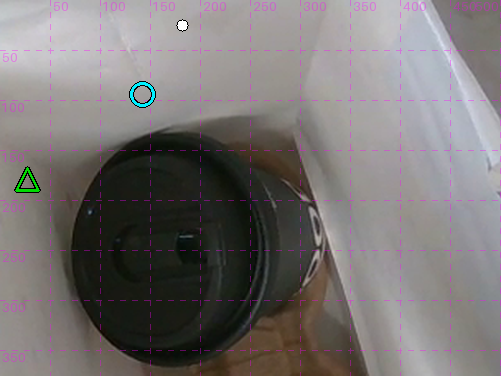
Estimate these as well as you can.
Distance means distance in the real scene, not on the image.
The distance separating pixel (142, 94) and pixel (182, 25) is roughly 42 millimetres.
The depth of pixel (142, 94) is 202 millimetres.
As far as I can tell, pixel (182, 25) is 166 millimetres from the camera.
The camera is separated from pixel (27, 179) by 215 millimetres.
